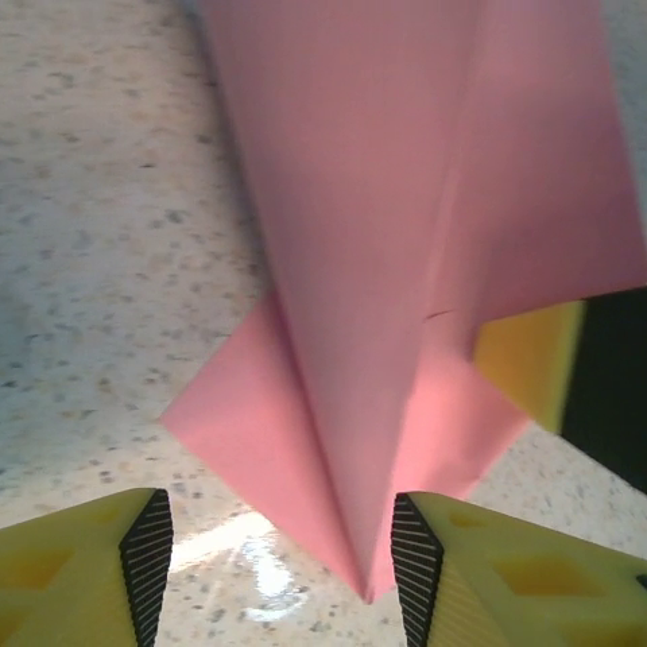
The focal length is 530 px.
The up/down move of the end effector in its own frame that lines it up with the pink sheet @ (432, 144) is 4.8 cm up.
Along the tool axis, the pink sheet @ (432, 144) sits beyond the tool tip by 10.3 cm.
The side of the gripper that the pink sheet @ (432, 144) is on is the right.
